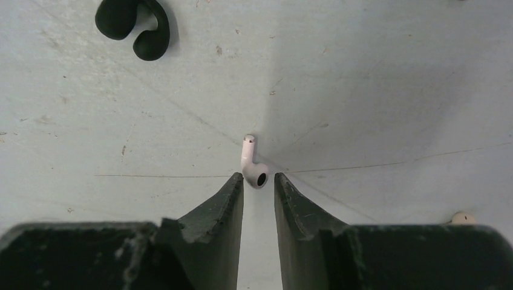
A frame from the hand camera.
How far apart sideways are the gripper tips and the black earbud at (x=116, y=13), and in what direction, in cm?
About 5.1 cm left, I think.
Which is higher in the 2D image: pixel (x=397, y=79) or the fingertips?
In the 2D image, pixel (x=397, y=79) appears higher than the fingertips.
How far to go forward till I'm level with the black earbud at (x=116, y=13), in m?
0.017 m forward.
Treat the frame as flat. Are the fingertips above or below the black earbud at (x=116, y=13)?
In the frame, the fingertips are below the black earbud at (x=116, y=13).
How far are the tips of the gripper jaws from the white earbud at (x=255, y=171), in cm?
Around 0.3 cm to the white earbud at (x=255, y=171).
